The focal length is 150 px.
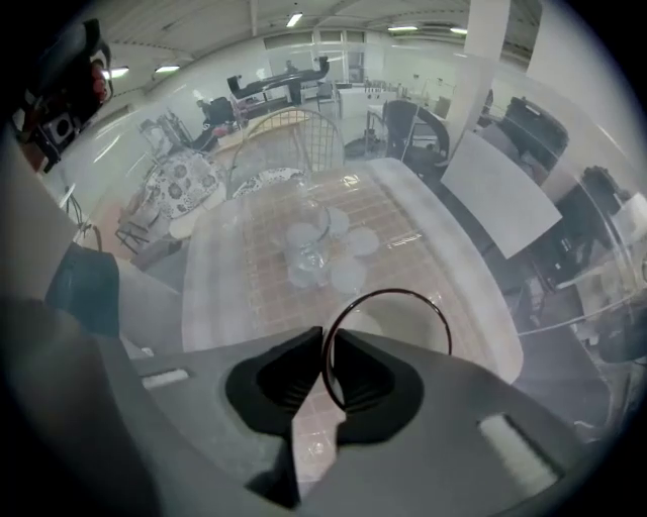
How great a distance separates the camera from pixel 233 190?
71.9 centimetres

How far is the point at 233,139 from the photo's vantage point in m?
1.124

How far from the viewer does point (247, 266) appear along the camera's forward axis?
0.282 m

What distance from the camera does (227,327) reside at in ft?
0.758

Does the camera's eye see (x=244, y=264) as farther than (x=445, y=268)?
Yes

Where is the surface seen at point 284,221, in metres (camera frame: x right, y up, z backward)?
(-0.093, 0.073, -0.320)

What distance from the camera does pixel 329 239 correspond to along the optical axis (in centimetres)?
28.9

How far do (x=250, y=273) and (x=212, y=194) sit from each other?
0.747m

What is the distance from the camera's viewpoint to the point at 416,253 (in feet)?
0.853

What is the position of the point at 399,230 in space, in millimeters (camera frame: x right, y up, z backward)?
(143, 48, -283)

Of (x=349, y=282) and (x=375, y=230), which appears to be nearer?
(x=349, y=282)

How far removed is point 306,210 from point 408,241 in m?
0.221

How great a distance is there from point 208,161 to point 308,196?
84.1 cm

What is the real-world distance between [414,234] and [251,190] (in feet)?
2.186

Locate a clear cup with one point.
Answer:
(396, 325)

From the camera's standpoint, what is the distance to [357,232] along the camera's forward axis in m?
0.290

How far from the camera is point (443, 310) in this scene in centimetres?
21.3

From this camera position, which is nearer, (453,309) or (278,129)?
(453,309)
